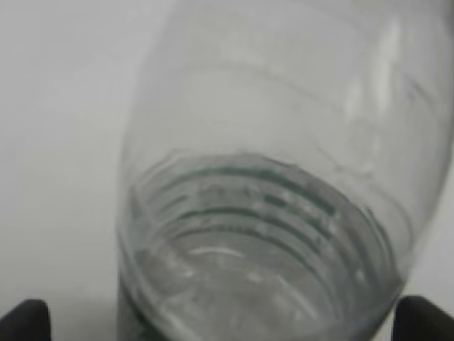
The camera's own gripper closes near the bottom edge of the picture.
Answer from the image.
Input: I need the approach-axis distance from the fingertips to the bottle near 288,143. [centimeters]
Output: 16.0
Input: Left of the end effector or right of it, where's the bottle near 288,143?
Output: right
